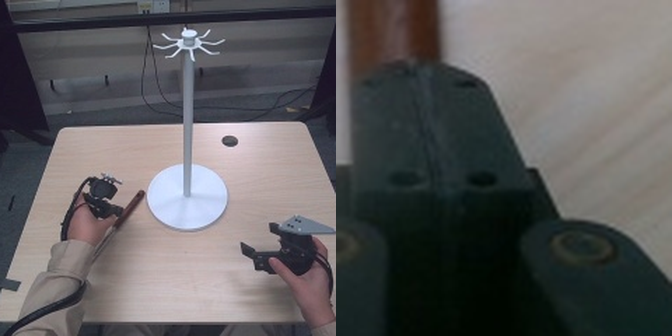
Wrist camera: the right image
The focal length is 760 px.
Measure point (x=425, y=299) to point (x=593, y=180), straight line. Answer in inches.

It's about 2.9 in.

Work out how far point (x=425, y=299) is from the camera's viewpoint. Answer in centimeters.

8.4 cm.

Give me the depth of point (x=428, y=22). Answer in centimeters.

The depth is 13.9 cm.

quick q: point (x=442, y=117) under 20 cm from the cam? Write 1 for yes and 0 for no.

1

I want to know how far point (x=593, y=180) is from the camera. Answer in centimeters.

Close to 15.1 cm.

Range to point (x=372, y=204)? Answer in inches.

About 3.2 in from the camera.

